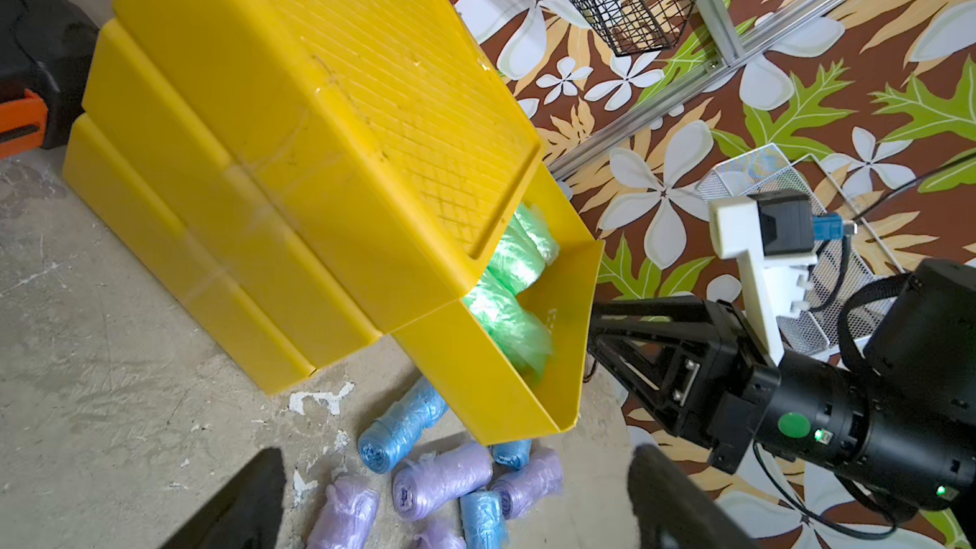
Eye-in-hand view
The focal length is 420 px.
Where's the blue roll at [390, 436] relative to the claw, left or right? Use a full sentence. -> With the gripper as reference, the blue roll at [390, 436] sits to the left.
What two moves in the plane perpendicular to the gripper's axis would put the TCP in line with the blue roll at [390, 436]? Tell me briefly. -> Shift 6.0 cm left and 20.9 cm down.
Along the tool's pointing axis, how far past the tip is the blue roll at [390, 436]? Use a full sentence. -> To be level with the blue roll at [390, 436], the gripper must still advance 17.7 cm.
